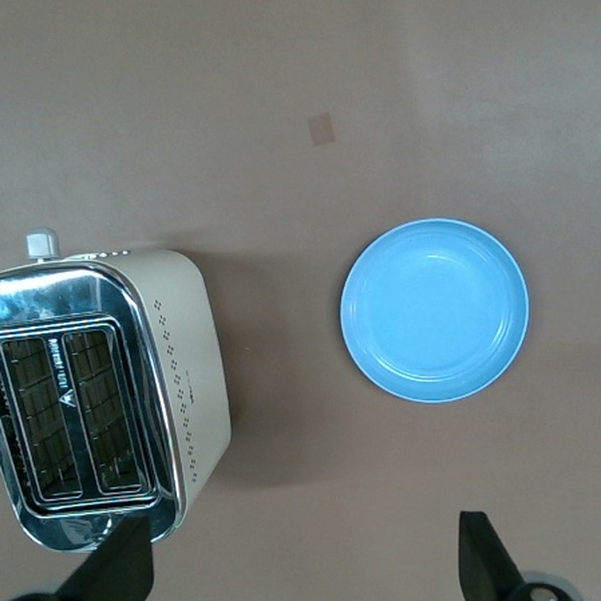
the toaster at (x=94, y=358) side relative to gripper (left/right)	left
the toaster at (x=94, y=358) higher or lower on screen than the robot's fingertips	higher
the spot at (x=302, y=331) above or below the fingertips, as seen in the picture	above
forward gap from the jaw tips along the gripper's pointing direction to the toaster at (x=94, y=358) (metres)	0.271
